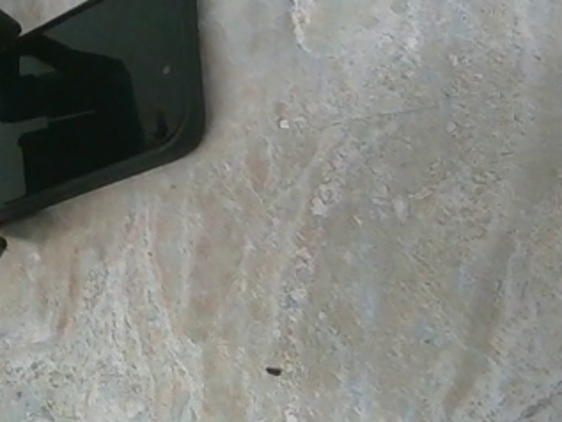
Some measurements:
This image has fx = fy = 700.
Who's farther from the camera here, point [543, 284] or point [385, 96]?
point [385, 96]
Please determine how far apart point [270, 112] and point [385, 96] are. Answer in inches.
1.5
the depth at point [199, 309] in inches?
8.2
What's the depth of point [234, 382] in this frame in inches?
7.8
